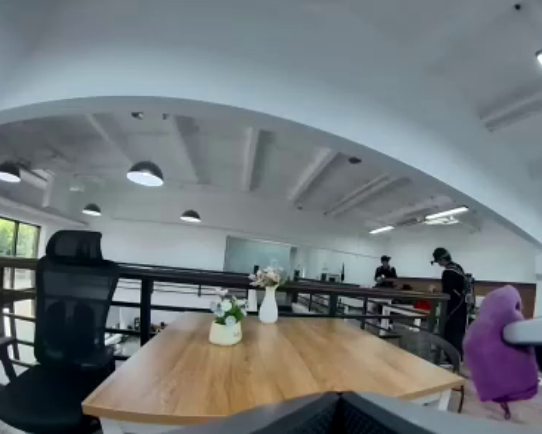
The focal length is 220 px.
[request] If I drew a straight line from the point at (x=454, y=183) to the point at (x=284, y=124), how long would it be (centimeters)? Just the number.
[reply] 179.4
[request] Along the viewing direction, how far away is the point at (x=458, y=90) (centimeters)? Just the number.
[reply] 212.9
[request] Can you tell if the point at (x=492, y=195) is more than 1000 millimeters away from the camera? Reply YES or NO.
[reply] YES
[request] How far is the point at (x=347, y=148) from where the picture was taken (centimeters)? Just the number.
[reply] 182.6
